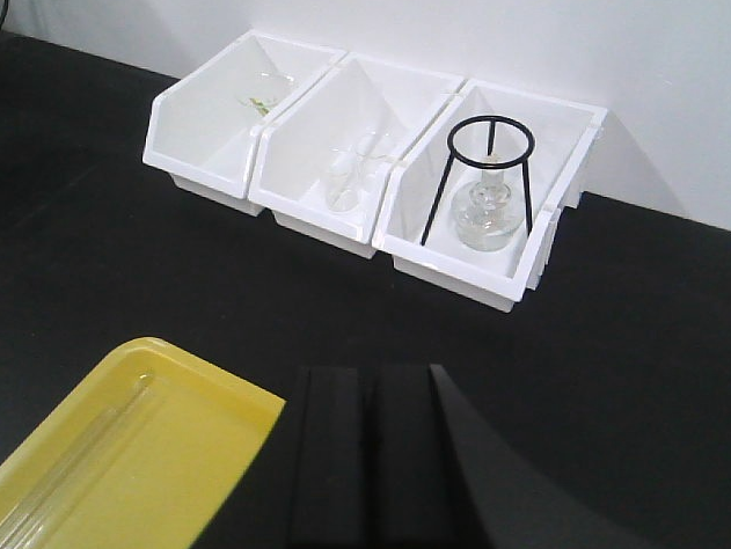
### Depth estimate for the spot at x=172, y=46, please. I need it in centimetres. Tell me briefly.
The spot at x=172, y=46 sits about 88.6 cm away.

### Hey, which is nearer the camera, the spot at x=34, y=466 or the spot at x=622, y=244? Tell me briefly.
The spot at x=34, y=466 is closer to the camera.

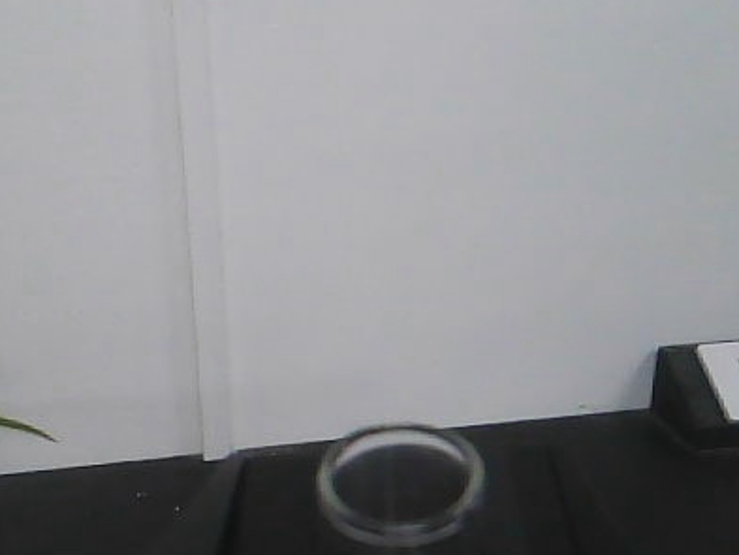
### Depth estimate for the spot at x=405, y=418, please. I need it in centimetres. Tell me briefly.
The spot at x=405, y=418 sits about 88.9 cm away.

### Hey, which is nearer the camera, the spot at x=390, y=322 or the spot at x=85, y=46? Tell me briefly.
The spot at x=85, y=46 is closer to the camera.

